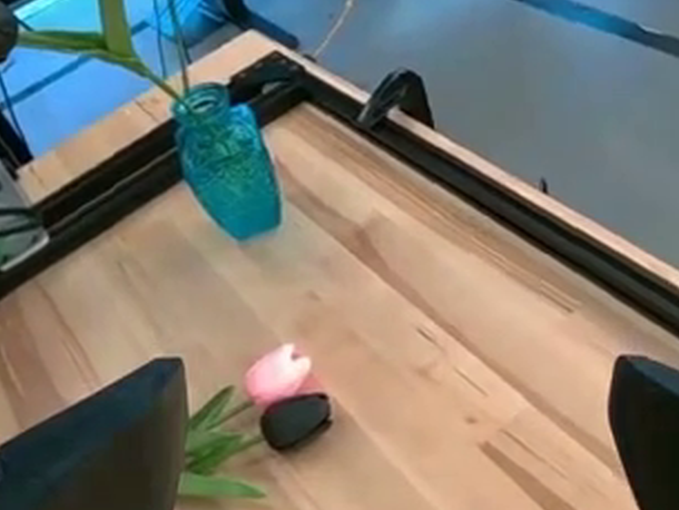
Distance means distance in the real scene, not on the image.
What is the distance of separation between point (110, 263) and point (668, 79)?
5.855 ft

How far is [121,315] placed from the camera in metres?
0.601

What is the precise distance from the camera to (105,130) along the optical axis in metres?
0.790

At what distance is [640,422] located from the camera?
98 mm

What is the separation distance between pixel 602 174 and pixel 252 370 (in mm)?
1508

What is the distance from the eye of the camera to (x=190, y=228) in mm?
654

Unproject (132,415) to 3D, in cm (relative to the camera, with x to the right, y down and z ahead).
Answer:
(-2.4, 1.9, 8.4)

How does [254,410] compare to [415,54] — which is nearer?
[254,410]

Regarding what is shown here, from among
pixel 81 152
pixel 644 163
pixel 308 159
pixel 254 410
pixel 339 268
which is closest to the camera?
pixel 254 410

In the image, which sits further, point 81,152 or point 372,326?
point 81,152

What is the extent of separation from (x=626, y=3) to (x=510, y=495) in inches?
86.89

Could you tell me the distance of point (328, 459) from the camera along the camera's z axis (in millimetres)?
460

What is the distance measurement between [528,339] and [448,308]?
6.2cm

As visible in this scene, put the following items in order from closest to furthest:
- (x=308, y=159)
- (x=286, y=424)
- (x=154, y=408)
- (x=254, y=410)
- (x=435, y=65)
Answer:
(x=154, y=408), (x=286, y=424), (x=254, y=410), (x=308, y=159), (x=435, y=65)

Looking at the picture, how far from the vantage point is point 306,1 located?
283.1 cm

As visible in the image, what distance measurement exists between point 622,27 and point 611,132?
485 millimetres

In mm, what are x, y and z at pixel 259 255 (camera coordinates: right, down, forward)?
(-67, 0, 607)

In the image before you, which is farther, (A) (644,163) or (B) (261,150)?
(A) (644,163)

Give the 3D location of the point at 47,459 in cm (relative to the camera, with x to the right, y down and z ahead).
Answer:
(-2.9, 2.0, 7.2)

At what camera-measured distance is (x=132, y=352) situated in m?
0.567

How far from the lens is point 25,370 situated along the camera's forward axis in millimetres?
584

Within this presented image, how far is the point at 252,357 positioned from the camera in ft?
1.747

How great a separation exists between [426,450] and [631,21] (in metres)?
2.096
